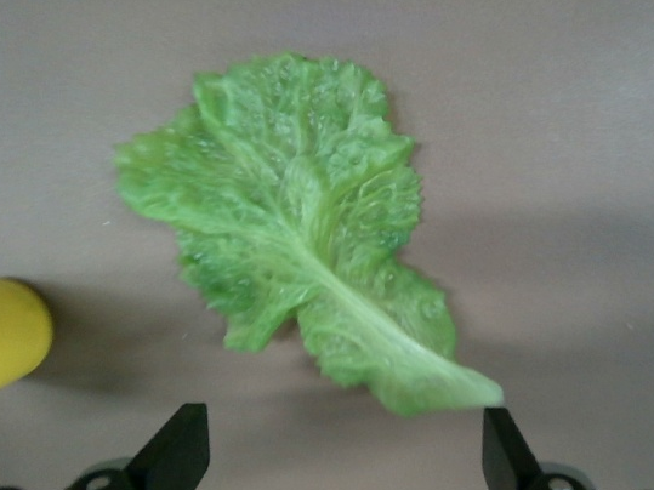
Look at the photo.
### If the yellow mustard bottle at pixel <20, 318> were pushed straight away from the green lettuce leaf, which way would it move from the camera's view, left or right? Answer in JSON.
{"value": "left"}

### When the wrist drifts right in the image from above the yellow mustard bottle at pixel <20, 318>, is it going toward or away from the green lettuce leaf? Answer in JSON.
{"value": "toward"}

